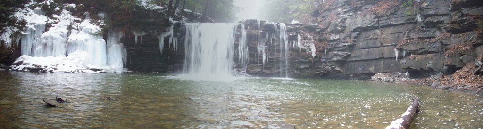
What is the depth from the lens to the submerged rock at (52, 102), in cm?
518.0
